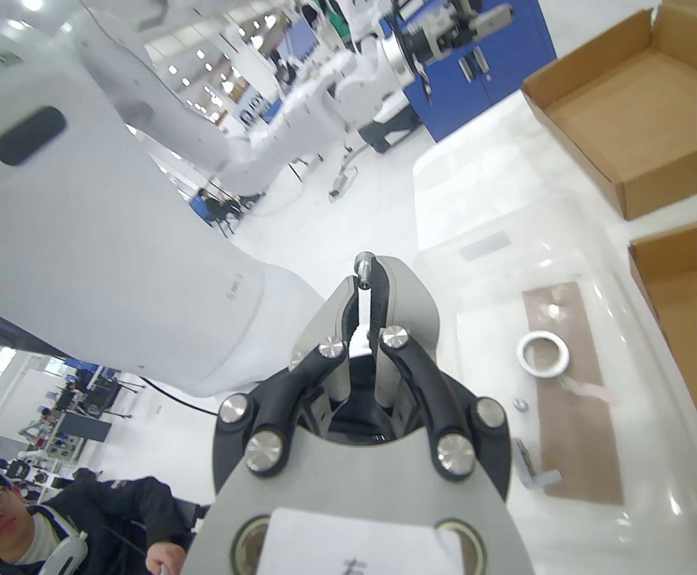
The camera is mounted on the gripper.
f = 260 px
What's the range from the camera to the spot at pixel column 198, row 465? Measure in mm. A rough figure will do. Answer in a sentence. The camera is separated from the spot at pixel column 198, row 465 by 1915 mm.
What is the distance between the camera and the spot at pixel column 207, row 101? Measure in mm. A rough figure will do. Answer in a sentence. In camera coordinates, the spot at pixel column 207, row 101 has a depth of 4579 mm.
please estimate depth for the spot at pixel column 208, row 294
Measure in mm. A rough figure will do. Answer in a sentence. The range from the camera to the spot at pixel column 208, row 294 is 311 mm.
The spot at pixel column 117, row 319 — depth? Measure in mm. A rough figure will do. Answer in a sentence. The spot at pixel column 117, row 319 is at a depth of 250 mm.
